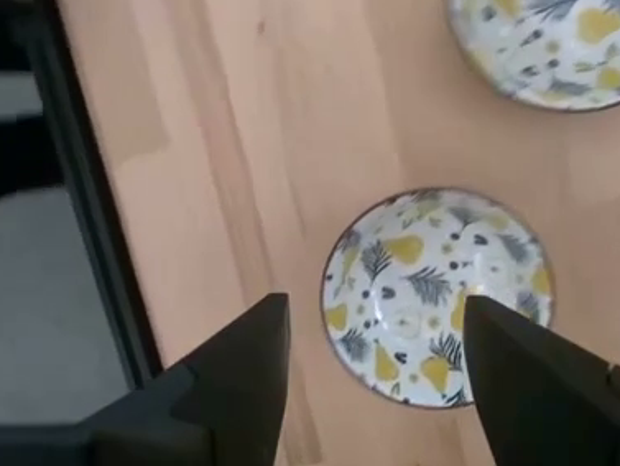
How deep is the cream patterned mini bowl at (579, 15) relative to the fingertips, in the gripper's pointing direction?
Roughly 22.1 cm
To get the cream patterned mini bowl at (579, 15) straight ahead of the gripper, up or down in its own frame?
Up
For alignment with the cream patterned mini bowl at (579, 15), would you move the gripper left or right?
Right
